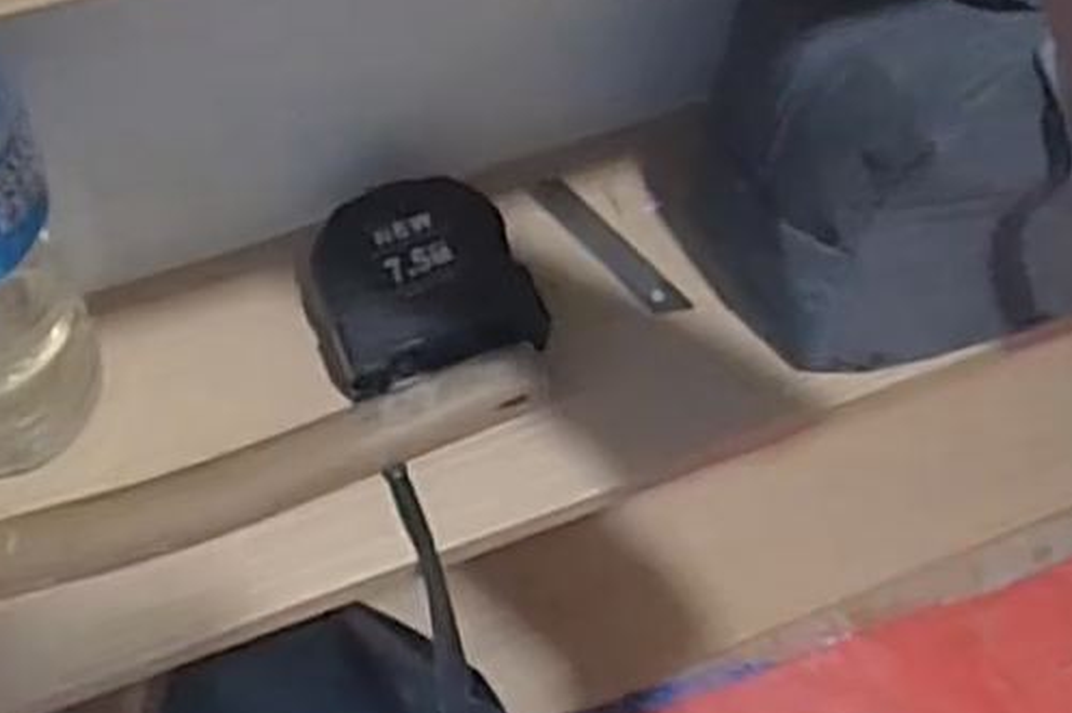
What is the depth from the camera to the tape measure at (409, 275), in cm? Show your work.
Opposite edges: (309, 324), (524, 264)
Real span parallel to the image plane ~ 9.3 cm
Span in pixels = sqrt((524 - 309)**2 + (324 - 264)**2) = 223 px
Focal length ~ 1320 px
Distance from the camera = focal length * real span / span in pixels = 1320 * 9.3 / 223 = 55.0 cm
